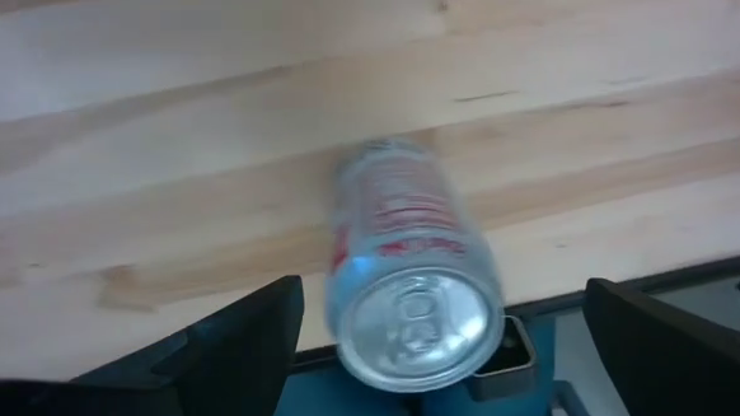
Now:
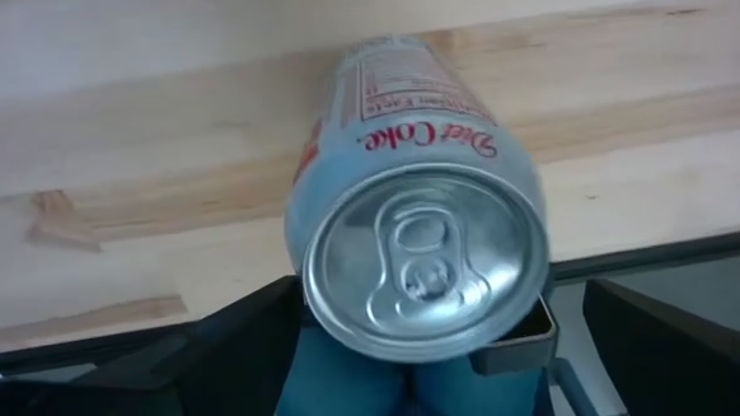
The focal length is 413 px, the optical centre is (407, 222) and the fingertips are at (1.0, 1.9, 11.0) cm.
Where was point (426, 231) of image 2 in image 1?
[420, 306]
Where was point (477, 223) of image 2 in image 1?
[454, 300]
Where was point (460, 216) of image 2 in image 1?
[443, 296]
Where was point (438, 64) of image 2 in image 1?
[425, 168]
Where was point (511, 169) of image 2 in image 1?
[474, 265]
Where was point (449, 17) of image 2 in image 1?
[433, 117]
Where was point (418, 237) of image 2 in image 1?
[416, 310]
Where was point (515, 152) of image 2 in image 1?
[478, 250]
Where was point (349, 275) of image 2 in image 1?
[369, 337]
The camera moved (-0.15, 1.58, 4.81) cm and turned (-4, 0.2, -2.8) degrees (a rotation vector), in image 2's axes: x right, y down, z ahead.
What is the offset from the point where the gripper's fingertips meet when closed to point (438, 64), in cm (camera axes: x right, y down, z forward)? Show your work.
Same point in image 1: (425, 168)
Lens distortion: small
With the camera's turn undone = (425, 168) rotated by (4, -0.2, 2.8) degrees = (427, 139)
Shift in y = 139 - 64 = 75 px
Pixels from centre = 139 - 222 = -83 px
Depth = (focal length · move down - pixels from centre · move ahead) / shift = (413 · 1.58 - (-83) · 4.81) / 75 = (652.54 - (-399.23)) / 75 = 1051.77 / 75 = 14.0 cm
Right of the camera = (x - centre x) · depth / focal length = (438 - 407) · 14.0 / 413 = 1.1 cm
Down from the camera = (y - centre y) · depth / focal length = (64 - 222) · 14.0 / 413 = -5.4 cm
From the fingertips = (right, down, depth) - fingertips = (1.1, -5.4, 14.0) - (1.0, 1.9, 11.0) = (0.1, -7.3, 3.0) cm
Between the fingers? no
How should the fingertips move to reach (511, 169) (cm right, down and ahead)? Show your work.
Same point in image 1: (474, 265)
Lens distortion: small
With the camera's turn undone = (474, 265) rotated by (4, -0.2, 2.8) degrees = (471, 239)
Shift in y = 239 - 169 = 70 px
Pixels from centre = 239 - 222 = 17 px
Depth = (focal length · move down - pixels from centre · move ahead) / shift = (413 · 1.58 - 17 · 4.81) / 70 = (652.54 - 81.77) / 70 = 570.77 / 70 = 8.2 cm
Right of the camera = (x - centre x) · depth / focal length = (511 - 407) · 8.2 / 413 = 2.1 cm
Down from the camera = (y - centre y) · depth / focal length = (169 - 222) · 8.2 / 413 = -1.1 cm
From the fingertips = (right, down, depth) - fingertips = (2.1, -1.1, 8.2) - (1.0, 1.9, 11.0) = (1.1, -3.0, -2.8) cm
Between the fingers? no
